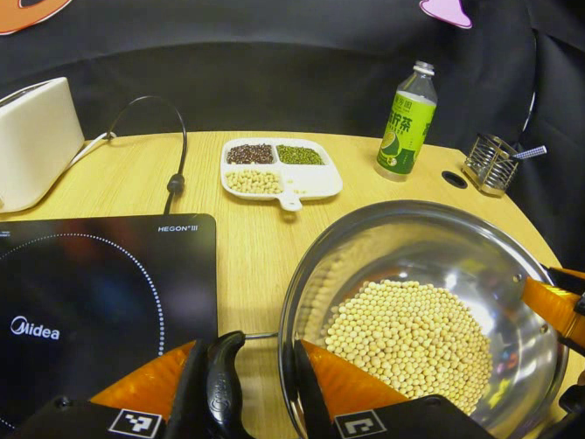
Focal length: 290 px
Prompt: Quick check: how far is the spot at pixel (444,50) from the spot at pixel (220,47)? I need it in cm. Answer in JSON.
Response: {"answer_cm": 51.3}

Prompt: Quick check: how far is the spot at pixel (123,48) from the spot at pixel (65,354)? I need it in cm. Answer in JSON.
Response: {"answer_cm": 58.6}

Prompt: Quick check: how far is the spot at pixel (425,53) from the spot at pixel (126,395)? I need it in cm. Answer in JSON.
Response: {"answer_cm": 76.5}

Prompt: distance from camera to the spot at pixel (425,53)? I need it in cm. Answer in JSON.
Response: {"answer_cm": 48.9}

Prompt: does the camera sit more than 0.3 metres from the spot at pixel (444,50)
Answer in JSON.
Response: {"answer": true}

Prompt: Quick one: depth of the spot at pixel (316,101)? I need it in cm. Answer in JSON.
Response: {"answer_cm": 57.3}

